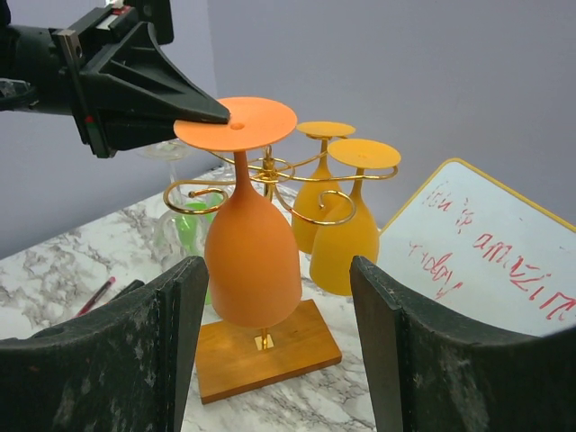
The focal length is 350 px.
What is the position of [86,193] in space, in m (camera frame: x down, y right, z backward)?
(-0.058, -0.482, -0.827)

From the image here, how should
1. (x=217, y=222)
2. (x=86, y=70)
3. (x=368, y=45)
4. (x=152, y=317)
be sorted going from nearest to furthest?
(x=152, y=317) → (x=86, y=70) → (x=217, y=222) → (x=368, y=45)

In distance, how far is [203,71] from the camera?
95.4 cm

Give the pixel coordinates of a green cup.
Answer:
(186, 228)

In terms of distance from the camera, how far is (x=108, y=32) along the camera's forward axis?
22.7cm

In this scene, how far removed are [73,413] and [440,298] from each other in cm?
54.8

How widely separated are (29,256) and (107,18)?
659 millimetres

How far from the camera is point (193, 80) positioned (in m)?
0.941

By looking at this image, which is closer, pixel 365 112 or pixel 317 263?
pixel 317 263

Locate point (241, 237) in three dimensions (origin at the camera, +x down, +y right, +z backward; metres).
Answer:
(0.013, -0.035, -0.250)

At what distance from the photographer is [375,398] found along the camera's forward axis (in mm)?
105

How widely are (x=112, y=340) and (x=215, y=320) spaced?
554 mm

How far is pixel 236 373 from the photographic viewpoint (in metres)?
0.500

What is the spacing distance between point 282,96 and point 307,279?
456 mm

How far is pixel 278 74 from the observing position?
2.761 feet

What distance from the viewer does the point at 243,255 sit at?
25.2 cm

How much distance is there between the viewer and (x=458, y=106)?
0.617m

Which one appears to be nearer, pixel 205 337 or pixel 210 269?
pixel 210 269
